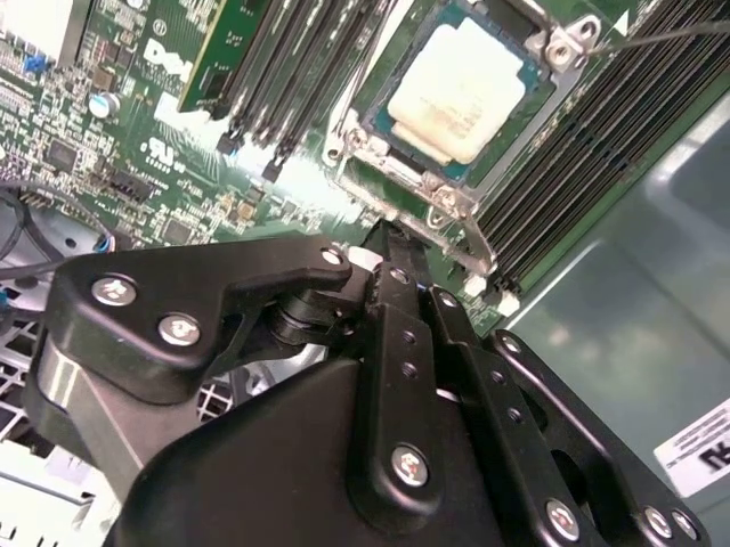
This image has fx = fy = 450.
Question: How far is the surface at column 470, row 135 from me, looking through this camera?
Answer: roughly 18.2 centimetres

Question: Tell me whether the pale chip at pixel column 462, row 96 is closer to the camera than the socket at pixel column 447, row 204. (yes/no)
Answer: yes

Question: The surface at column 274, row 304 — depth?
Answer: roughly 10.8 centimetres

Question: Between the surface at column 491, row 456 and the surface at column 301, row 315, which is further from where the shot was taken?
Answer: the surface at column 301, row 315

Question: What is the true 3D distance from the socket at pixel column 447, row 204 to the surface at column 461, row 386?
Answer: roughly 12.1 centimetres

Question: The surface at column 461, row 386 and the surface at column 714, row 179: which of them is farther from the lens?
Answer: the surface at column 714, row 179

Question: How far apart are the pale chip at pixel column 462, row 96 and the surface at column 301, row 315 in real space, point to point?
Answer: roughly 11.6 centimetres

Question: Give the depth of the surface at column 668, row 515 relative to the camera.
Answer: roughly 8.2 centimetres

